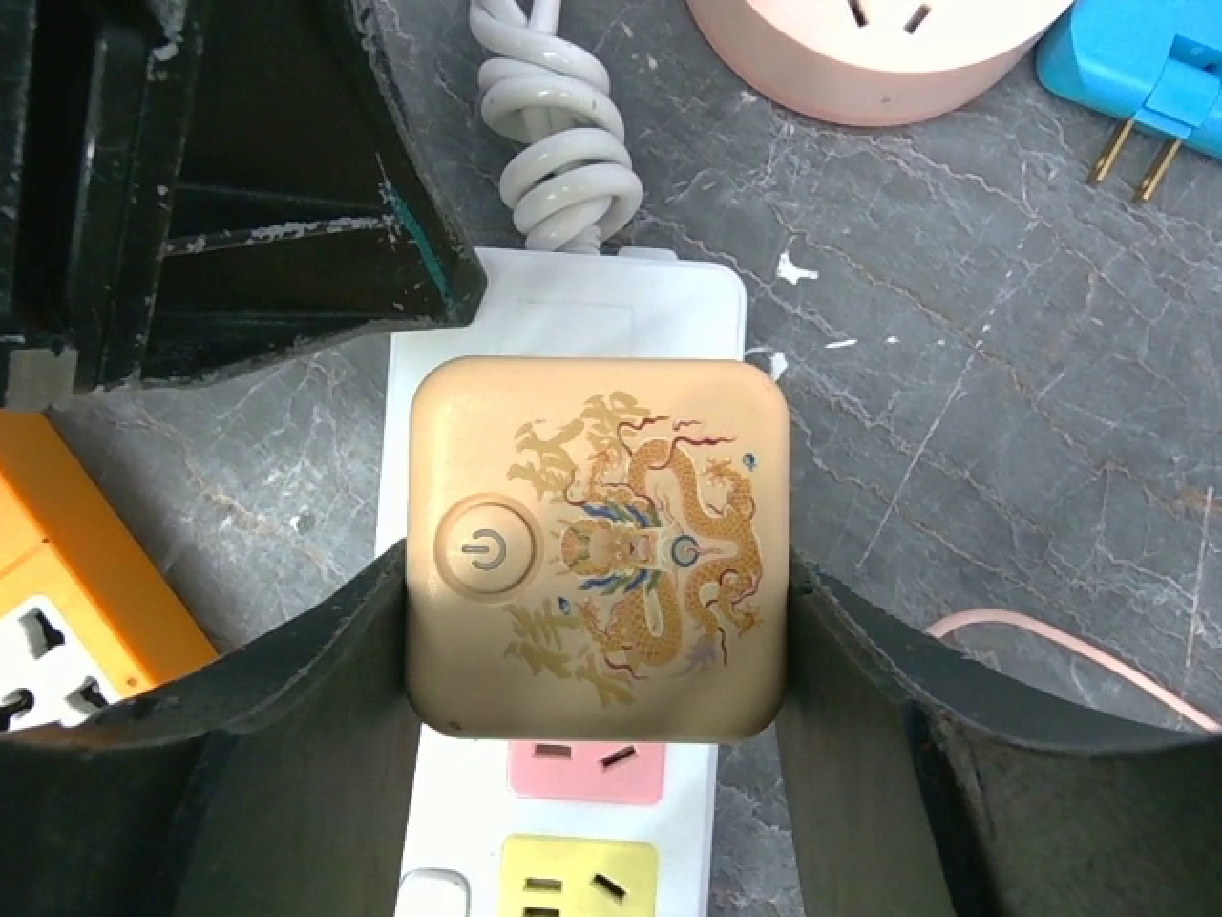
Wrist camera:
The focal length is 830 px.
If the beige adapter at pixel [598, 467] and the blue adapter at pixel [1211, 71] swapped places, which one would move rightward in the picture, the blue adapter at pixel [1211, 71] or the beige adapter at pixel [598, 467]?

The beige adapter

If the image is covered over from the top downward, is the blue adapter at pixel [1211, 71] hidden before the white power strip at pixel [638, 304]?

Yes

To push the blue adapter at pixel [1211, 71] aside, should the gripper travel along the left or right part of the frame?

Right

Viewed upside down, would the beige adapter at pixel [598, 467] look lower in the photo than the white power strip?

No

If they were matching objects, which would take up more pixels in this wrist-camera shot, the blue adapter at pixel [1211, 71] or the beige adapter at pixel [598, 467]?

The beige adapter

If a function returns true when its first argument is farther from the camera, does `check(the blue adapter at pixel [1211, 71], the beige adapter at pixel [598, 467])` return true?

Yes

